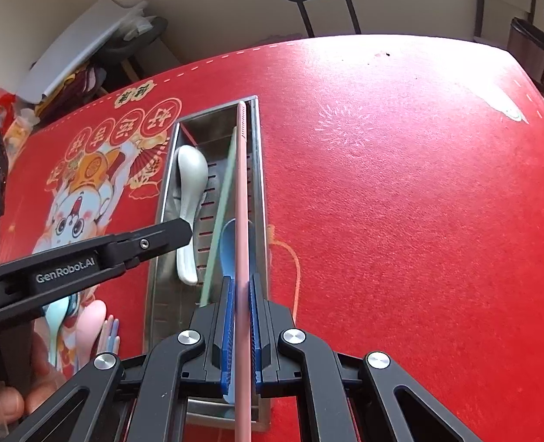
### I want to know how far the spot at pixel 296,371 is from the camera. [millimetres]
69 mm

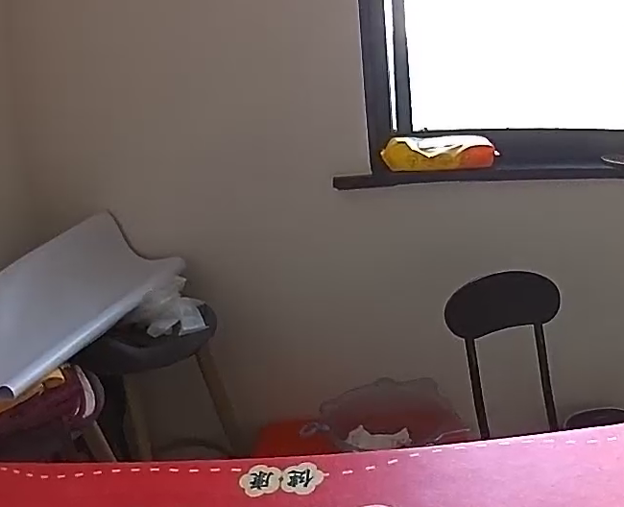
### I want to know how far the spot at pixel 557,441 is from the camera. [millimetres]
649 mm

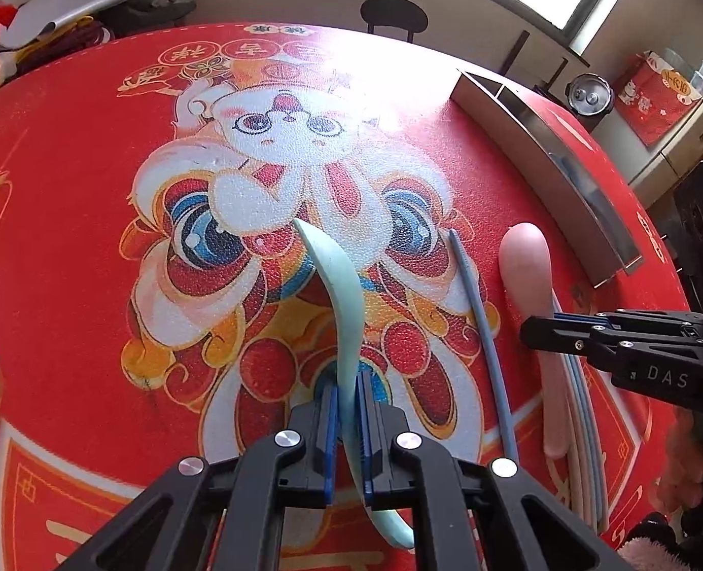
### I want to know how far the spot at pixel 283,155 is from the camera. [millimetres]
188 mm

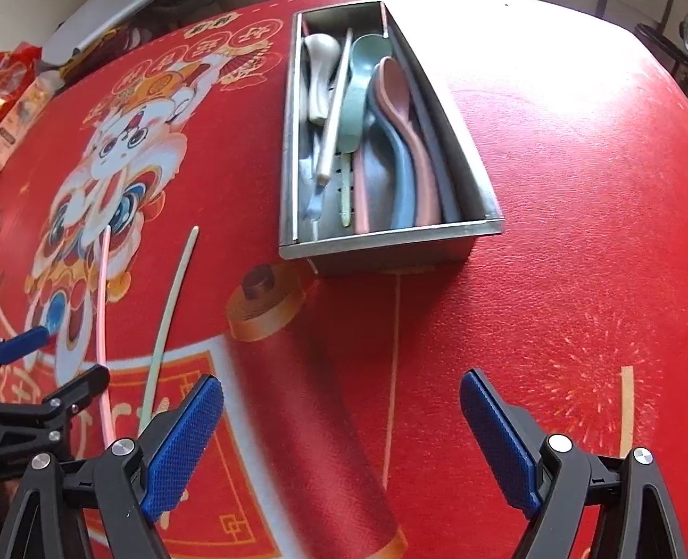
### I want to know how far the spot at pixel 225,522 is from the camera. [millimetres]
130 mm

